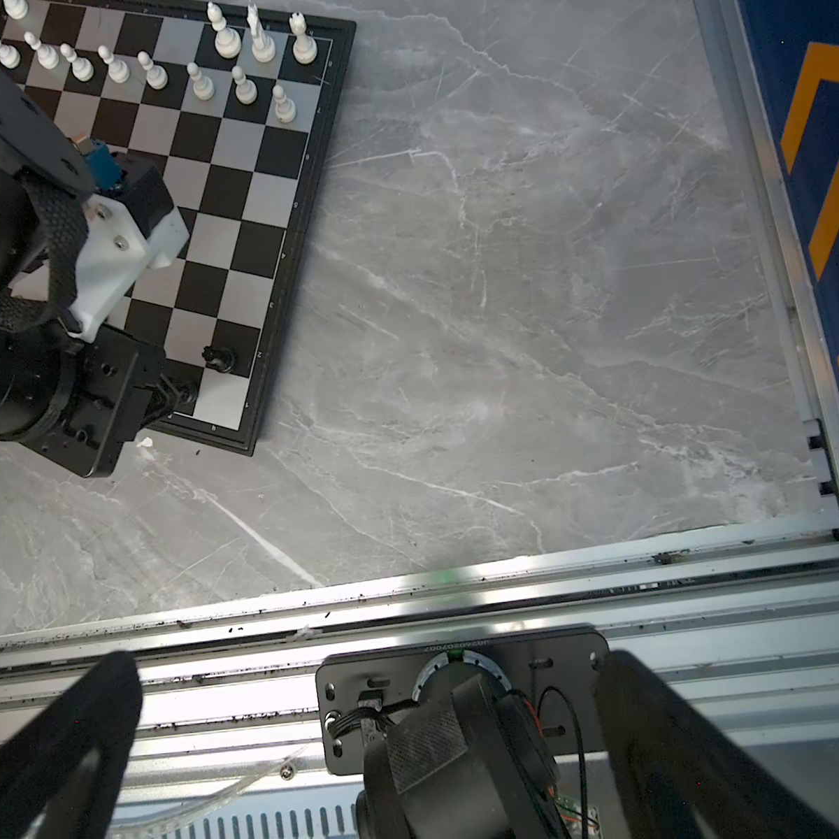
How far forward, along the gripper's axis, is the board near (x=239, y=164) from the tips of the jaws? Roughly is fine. 34cm
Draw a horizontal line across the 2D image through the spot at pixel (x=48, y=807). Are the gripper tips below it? no
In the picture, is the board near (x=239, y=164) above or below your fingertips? above
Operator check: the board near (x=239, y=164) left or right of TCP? left
